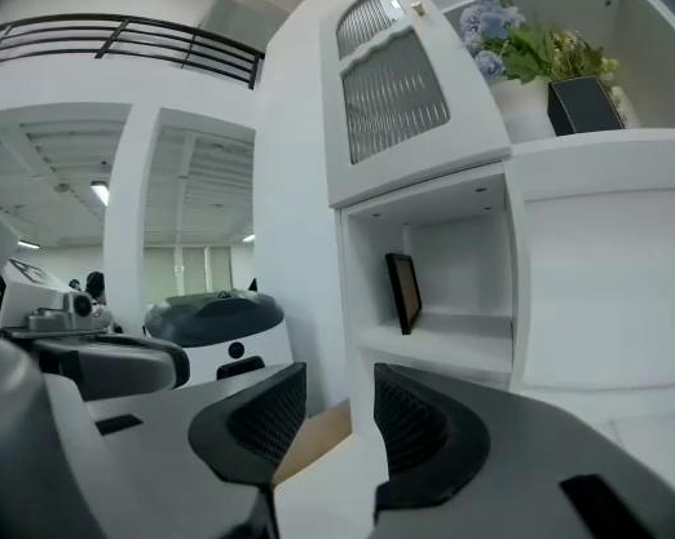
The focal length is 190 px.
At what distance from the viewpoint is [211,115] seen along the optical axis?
1.130m

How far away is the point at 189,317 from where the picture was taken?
511mm

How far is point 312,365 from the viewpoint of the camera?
3.019 ft

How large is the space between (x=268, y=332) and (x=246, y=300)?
0.140 metres

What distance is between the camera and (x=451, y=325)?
0.360 m

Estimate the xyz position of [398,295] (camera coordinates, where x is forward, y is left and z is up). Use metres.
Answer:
(0.347, -0.112, -0.048)

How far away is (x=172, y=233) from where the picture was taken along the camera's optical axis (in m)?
4.063

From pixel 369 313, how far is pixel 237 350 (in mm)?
456

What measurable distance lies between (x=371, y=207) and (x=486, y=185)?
0.599 ft

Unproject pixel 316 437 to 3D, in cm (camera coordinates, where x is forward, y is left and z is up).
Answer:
(47.0, 6.7, -49.0)

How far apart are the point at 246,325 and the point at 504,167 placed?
730 millimetres

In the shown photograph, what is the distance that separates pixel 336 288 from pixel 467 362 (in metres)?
0.580

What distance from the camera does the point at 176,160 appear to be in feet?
5.445

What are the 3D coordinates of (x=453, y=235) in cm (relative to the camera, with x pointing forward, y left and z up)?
(42.3, -27.8, 8.1)

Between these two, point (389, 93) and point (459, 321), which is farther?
point (459, 321)

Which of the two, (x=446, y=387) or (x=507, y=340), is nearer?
(x=446, y=387)

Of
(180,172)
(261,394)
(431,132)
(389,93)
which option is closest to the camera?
(261,394)

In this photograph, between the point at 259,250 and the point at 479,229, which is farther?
the point at 259,250

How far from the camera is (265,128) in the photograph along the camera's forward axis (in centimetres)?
124.8

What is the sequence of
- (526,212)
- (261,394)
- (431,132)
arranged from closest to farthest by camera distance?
(261,394) < (526,212) < (431,132)

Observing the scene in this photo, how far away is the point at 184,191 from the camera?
234.8 cm

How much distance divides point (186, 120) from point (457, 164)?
6.186 feet

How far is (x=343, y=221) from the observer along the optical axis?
36.8cm
